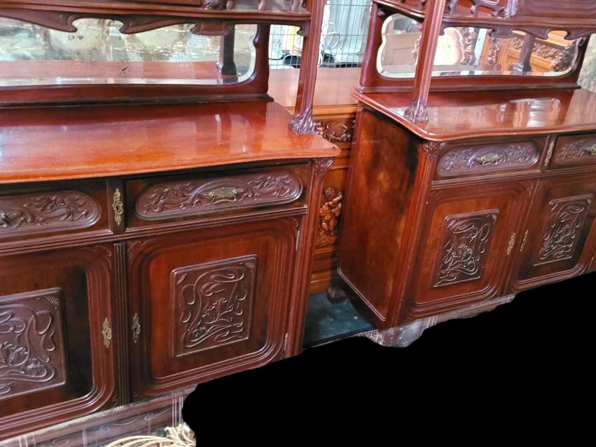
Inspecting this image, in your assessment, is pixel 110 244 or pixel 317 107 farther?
pixel 317 107

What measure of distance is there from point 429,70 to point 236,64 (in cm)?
62

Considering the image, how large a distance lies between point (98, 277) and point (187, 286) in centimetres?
25

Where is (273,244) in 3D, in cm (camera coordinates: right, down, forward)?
(-7, 6, 167)

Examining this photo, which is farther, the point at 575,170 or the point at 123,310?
the point at 575,170

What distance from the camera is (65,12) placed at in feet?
4.29

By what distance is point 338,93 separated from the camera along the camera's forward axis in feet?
7.23

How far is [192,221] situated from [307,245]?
1.22ft

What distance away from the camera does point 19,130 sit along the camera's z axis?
1.46m

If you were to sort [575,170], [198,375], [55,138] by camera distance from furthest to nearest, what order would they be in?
[575,170] → [198,375] → [55,138]

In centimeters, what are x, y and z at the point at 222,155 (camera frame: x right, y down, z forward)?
(-19, -17, 144)

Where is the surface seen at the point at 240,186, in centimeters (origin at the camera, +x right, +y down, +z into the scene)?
(-15, -10, 152)

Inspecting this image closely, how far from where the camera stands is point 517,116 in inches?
78.8

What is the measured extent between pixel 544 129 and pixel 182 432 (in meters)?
1.54

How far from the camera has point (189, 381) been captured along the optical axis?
1.77m

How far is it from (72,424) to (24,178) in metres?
0.82

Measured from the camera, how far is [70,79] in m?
1.66

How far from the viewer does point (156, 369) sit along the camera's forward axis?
5.61 ft

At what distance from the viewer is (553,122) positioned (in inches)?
77.7

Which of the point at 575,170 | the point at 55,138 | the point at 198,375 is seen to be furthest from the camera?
the point at 575,170

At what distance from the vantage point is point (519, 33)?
2.40 meters

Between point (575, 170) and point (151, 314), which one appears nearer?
point (151, 314)

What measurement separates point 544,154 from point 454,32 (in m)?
0.70
